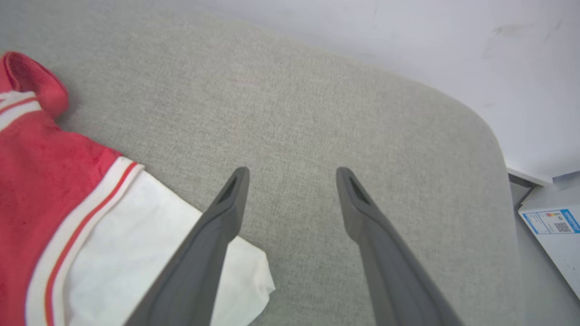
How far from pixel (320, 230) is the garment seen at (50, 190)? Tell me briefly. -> 18.0 centimetres or so.
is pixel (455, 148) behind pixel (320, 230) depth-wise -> yes
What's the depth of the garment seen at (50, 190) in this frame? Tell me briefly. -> 12.9 centimetres.
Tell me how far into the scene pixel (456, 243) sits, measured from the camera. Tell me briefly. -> Approximately 19.1 centimetres.
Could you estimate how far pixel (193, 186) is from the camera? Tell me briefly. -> About 15.9 centimetres.
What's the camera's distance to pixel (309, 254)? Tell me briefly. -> Approximately 16.0 centimetres.
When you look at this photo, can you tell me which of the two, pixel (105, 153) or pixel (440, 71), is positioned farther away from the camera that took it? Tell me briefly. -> Pixel (440, 71), I'd say.
